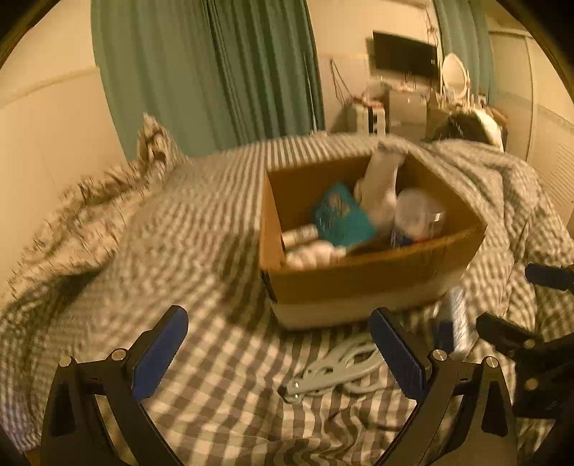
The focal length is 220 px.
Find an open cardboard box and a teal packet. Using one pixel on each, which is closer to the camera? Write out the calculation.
Open cardboard box: pixel (358, 283), depth ≈ 15.9 cm
Teal packet: pixel (341, 214), depth ≈ 28.1 cm
Depths: 15.9 < 28.1
Answer: open cardboard box
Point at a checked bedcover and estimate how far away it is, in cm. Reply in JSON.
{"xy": [215, 376], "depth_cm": 13.6}
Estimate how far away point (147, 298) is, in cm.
18.8
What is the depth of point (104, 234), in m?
0.358
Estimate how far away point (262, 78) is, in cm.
167.1
